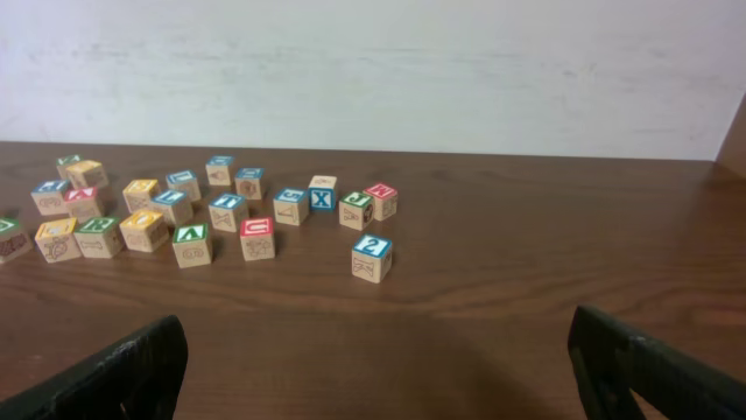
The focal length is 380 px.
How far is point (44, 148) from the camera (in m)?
0.604
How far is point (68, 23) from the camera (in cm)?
53.3
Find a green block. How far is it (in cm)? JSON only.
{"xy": [188, 233], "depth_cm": 36.1}
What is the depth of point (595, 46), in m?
0.537
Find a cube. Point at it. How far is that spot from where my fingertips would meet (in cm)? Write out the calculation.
Where the fingertips would meet: pixel (368, 347), depth ≈ 9.5 cm
Cube: pixel (374, 249), depth ≈ 34.6 cm
Forward = object depth - fingertip depth = 34.6 - 9.5 = 25.1 cm
Right of the fingertips ≈ 0.5 cm
Down from the fingertips ≈ 0.3 cm
Straight-line distance = sqrt(forward^2 + right^2 + down^2) = sqrt(25.1^2 + 0.5^2 + 0.3^2) = 25.1 cm
